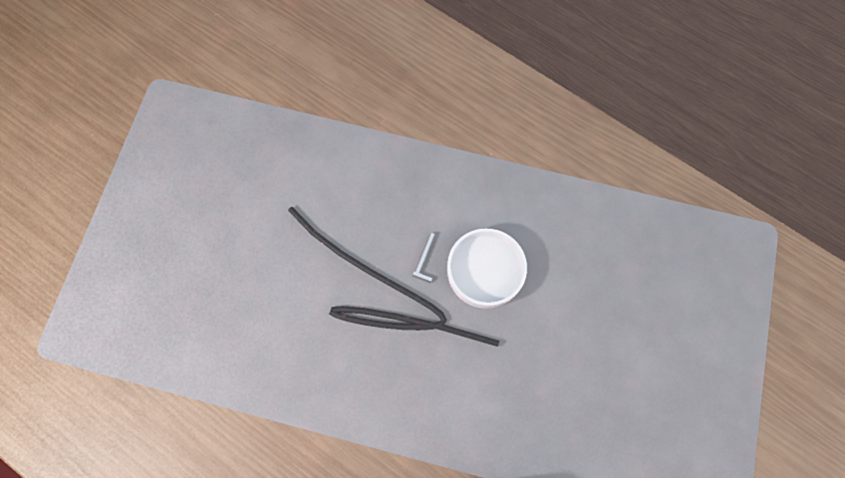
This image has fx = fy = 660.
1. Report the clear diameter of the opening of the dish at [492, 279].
6.7 centimeters
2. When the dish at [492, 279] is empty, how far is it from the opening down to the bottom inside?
1.5 centimeters
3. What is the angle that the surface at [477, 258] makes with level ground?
0°
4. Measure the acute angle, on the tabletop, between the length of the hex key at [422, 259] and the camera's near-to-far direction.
20°
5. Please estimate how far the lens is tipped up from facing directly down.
17°
